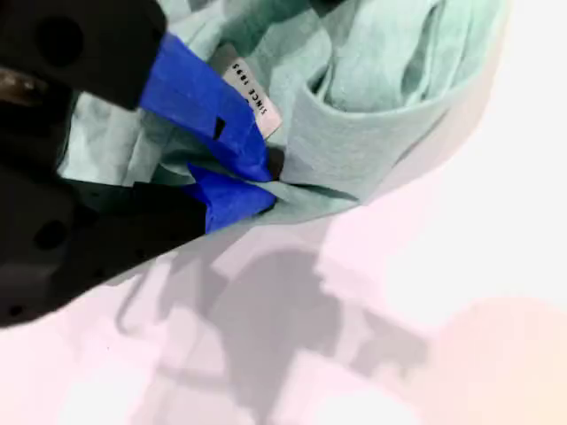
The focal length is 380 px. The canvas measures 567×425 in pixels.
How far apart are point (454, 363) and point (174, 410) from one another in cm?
10.0

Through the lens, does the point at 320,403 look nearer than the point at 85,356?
Yes

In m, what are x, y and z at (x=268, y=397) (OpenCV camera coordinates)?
(-0.010, 0.063, 0.115)

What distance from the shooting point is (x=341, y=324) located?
10.4 cm

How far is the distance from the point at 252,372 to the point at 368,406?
0.123ft

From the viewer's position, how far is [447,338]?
0.09 metres

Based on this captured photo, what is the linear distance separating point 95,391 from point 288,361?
9.7cm

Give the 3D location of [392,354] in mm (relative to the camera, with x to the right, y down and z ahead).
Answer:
(22, 41, 96)

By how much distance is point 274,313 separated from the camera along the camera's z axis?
11.4cm

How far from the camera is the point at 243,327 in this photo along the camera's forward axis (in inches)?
4.75

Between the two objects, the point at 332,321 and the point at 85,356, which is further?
the point at 85,356

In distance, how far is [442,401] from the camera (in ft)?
0.29

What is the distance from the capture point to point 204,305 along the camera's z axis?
0.13 m

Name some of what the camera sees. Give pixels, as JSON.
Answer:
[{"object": "label", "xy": [246, 93]}]

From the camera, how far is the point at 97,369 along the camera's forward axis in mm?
158

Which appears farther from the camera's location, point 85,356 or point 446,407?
point 85,356

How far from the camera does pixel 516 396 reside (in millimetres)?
82
